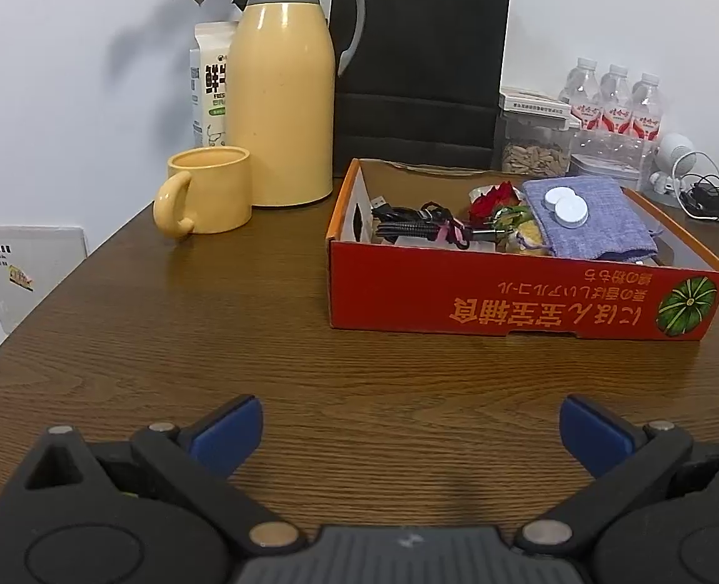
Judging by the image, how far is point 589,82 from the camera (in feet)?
2.13

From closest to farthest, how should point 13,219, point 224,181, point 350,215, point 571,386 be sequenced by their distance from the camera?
point 571,386 < point 350,215 < point 224,181 < point 13,219

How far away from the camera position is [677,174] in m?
0.68

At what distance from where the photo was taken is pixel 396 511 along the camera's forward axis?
0.695ft

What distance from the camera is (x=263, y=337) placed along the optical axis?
1.105ft

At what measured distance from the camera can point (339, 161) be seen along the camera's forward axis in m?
0.68

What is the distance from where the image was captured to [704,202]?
0.68 m

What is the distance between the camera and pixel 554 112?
0.57 metres

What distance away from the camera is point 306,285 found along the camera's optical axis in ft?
1.32

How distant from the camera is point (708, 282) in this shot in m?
0.30

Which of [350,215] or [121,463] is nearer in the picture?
[121,463]

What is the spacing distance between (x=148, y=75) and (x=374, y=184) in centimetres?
54.4

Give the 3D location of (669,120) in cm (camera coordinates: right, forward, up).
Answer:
(56.9, 68.7, 32.1)

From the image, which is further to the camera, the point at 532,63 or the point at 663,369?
the point at 532,63

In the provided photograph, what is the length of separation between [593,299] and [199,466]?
312 millimetres

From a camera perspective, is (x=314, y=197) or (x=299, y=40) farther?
(x=314, y=197)

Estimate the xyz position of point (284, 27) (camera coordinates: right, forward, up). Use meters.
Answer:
(-0.093, 0.470, 0.301)

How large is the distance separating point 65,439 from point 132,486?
0.02m

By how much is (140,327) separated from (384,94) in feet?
1.56

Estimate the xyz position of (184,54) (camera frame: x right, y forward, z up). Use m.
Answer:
(-0.323, 0.713, 0.416)

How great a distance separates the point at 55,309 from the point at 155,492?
0.36 meters

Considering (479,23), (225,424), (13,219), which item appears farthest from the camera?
(13,219)

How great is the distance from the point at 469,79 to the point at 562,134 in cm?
15.9
